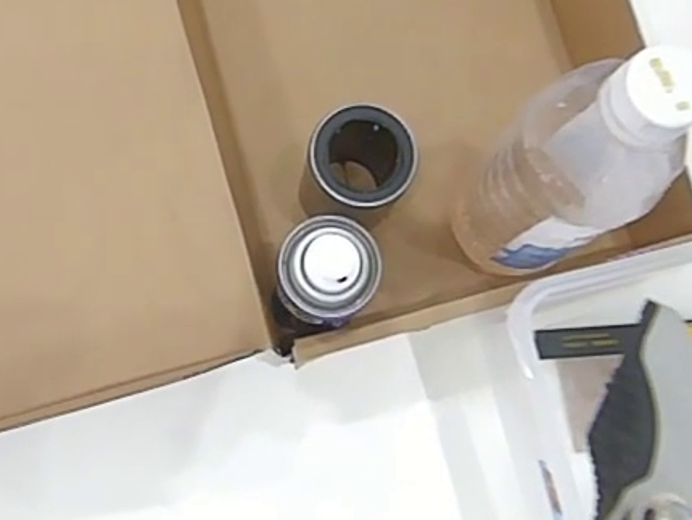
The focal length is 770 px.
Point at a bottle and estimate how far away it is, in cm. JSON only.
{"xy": [599, 147], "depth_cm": 27.4}
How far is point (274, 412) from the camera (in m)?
0.41
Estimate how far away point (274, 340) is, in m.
0.36
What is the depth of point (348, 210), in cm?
36.3
